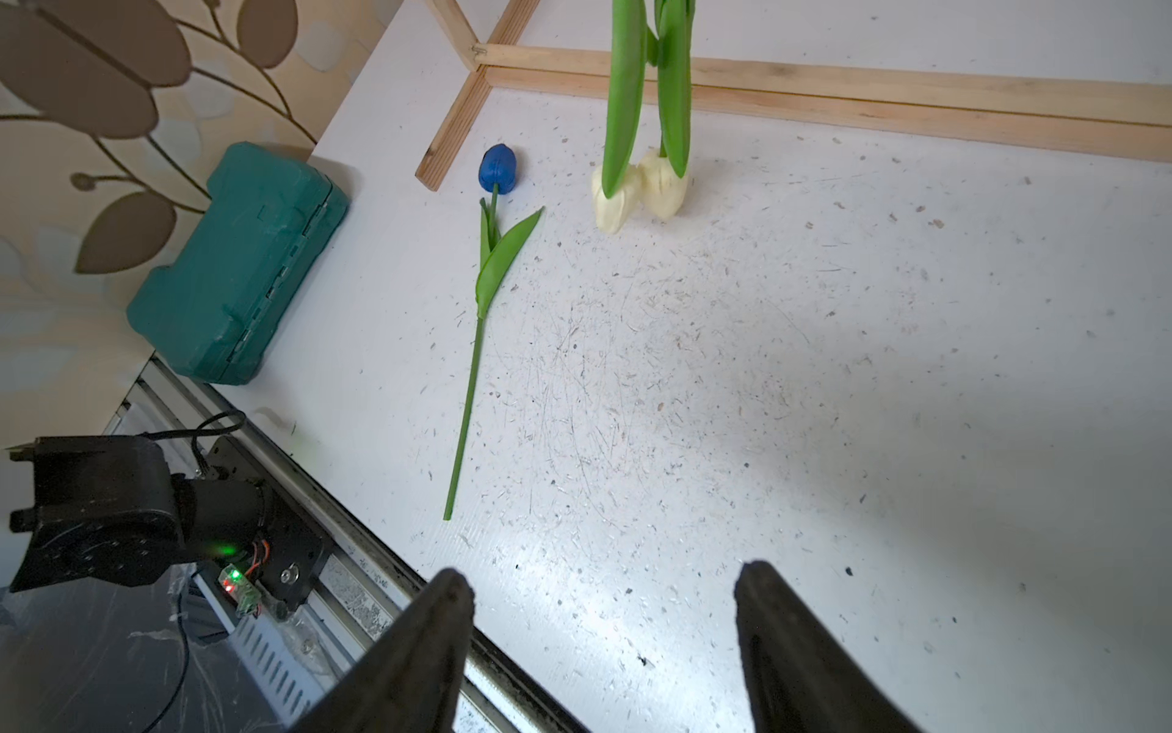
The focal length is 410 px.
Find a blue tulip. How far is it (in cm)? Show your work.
Position in the image: (498, 166)
Opposite edges: (497, 188), (498, 143)
Apparent size = √((498 − 497)² + (188 − 143)²) = 45 px
Actual size ≈ 4.1 cm
Distance = focal length × actual size ÷ apparent size = 410 × 4.1 ÷ 45 = 37.4 cm
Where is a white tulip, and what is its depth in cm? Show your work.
Position in the image: (665, 189)
Opposite edges: (637, 167), (682, 203)
Apparent size = √((682 − 637)² + (203 − 167)²) = 58 px
Actual size ≈ 4.2 cm
Distance = focal length × actual size ÷ apparent size = 410 × 4.2 ÷ 58 = 29.7 cm
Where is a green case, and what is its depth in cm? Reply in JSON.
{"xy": [209, 303], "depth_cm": 43.6}
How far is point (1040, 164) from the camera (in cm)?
26.4
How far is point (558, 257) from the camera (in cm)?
37.0
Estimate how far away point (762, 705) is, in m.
0.09
